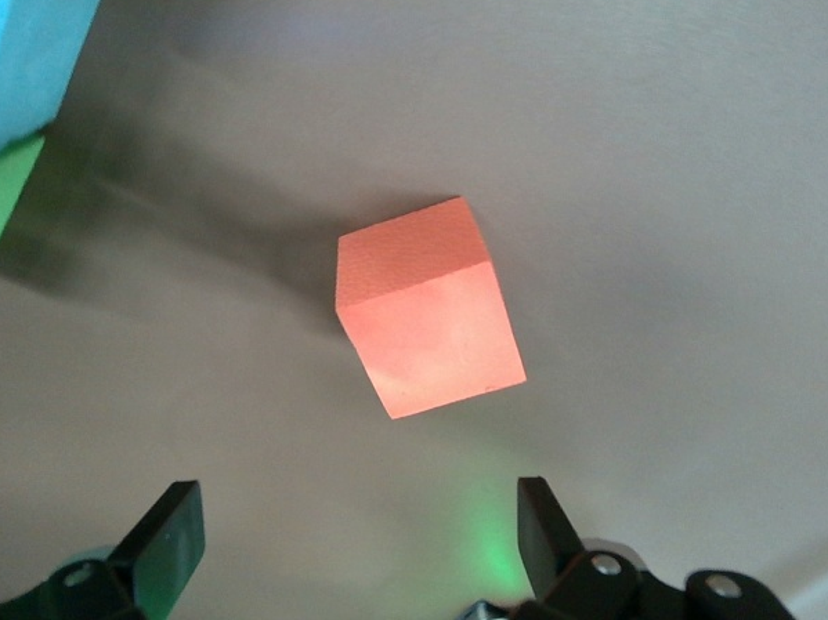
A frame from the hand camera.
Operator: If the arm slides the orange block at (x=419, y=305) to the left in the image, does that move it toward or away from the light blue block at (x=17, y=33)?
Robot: Toward
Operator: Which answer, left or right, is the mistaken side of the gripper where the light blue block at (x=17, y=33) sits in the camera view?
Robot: Right
